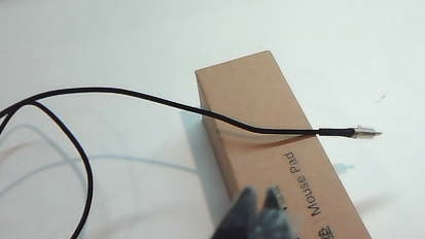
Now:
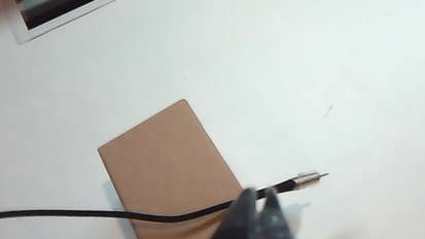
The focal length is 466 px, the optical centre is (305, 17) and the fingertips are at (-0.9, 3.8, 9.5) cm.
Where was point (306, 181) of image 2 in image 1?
[364, 132]
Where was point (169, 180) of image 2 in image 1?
[251, 104]
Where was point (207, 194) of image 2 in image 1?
[282, 120]
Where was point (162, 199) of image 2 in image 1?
[244, 116]
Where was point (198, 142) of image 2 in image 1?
[277, 83]
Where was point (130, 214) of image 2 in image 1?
[218, 116]
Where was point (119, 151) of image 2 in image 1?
[212, 76]
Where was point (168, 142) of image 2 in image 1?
[253, 77]
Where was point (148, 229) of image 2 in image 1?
[229, 135]
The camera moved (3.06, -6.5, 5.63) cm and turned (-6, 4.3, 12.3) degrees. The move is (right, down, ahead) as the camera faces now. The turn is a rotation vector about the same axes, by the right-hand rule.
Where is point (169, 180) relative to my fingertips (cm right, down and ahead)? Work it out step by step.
Same point in image 1: (251, 104)
Lens distortion: small
With the camera's turn undone = (251, 104) rotated by (6, -4.3, -12.3) degrees = (231, 68)
Disparity in y = 68 - 180 = -112 px
Pixels from centre = 68 - 17 = 51 px
Depth = (focal length × move down - pixels from centre × move ahead) / disparity = (466 × (-6.5) - 51 × 5.63) / (-112) = (-3029 - 287.13) / (-112) = -3316.13 / (-112) = 29.6 cm
Right of the camera = (x - centre x) × depth / focal length = (169 - 305) × 29.6 / 466 = -8.6 cm
Down from the camera = (y - centre y) × depth / focal length = (180 - 17) × 29.6 / 466 = 10.4 cm
Offset = (right, down, depth) - fingertips = (-8.6, 10.4, 29.6) - (-0.9, 3.8, 9.5) = (-7.7, 6.6, 20.1) cm
Between the fingers? no
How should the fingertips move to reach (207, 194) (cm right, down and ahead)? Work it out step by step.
Same point in image 1: (282, 120)
Lens distortion: small
With the camera's turn undone = (282, 120) rotated by (6, -4.3, -12.3) degrees = (265, 77)
Disparity in y = 77 - 194 = -117 px
Pixels from centre = 77 - 17 = 60 px
Depth = (focal length × move down - pixels from centre × move ahead) / disparity = (466 × (-6.5) - 60 × 5.63) / (-117) = (-3029 - 337.8) / (-117) = -3366.8 / (-117) = 28.8 cm
Right of the camera ≈ -6.0 cm
Down from the camera ≈ 10.8 cm
Offset = (right, down, depth) - fingertips = (-6.0, 10.8, 28.8) - (-0.9, 3.8, 9.5) = (-5.1, 7.0, 19.3) cm
Between the fingers? no
